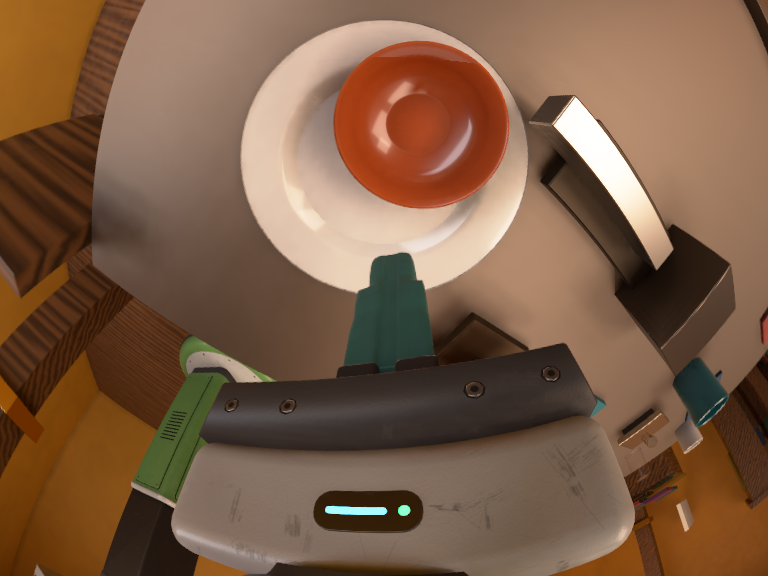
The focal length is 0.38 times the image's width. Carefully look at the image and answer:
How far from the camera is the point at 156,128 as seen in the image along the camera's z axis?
0.196 meters

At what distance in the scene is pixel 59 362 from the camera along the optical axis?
1.749 ft

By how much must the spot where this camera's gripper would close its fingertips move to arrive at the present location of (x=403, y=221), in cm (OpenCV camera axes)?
(1.0, -5.0, 8.9)

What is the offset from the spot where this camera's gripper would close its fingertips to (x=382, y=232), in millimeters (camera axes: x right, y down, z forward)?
(-8, -42, 95)

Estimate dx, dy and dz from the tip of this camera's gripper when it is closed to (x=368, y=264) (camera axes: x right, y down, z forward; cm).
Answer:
(-2.0, -1.5, 10.1)

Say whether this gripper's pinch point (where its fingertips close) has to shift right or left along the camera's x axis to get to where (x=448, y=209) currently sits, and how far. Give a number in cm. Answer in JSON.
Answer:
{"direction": "right", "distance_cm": 4.7}

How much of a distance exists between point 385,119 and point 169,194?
0.740ft

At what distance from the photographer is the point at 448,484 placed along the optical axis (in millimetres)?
41

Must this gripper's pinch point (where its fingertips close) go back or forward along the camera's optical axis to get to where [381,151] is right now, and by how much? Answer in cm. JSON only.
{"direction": "forward", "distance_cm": 4.7}

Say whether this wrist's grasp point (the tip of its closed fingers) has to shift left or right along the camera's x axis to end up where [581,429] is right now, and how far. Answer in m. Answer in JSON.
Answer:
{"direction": "right", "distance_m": 0.031}

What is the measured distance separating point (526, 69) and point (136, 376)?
281.2 centimetres

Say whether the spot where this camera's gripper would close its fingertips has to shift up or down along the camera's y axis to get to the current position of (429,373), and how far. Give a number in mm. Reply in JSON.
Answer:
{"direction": "down", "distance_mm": 25}

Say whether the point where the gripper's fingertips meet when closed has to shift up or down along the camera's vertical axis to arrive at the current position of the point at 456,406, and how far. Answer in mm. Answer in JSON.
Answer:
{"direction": "down", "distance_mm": 30}

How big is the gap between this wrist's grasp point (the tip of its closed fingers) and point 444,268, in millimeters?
109

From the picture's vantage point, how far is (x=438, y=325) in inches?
12.11

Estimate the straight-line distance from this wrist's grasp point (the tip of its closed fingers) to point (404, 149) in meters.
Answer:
0.111

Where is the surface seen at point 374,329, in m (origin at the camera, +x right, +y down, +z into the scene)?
(-0.003, 0.014, 0.097)

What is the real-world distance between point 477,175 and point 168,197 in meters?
0.289

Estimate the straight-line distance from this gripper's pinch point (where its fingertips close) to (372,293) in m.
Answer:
0.039

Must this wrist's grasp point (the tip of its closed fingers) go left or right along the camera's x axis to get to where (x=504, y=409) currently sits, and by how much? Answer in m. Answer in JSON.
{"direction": "right", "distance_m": 0.018}
